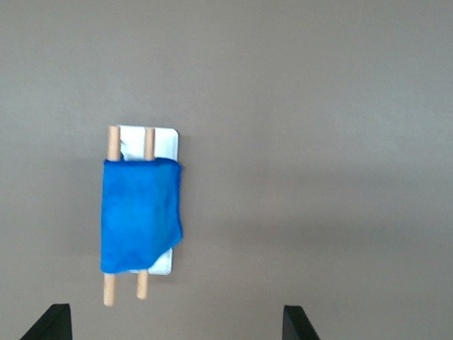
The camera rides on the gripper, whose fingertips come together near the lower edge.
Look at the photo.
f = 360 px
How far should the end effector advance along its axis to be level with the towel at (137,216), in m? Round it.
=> 0.32
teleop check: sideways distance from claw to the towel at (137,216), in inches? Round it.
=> left: 3
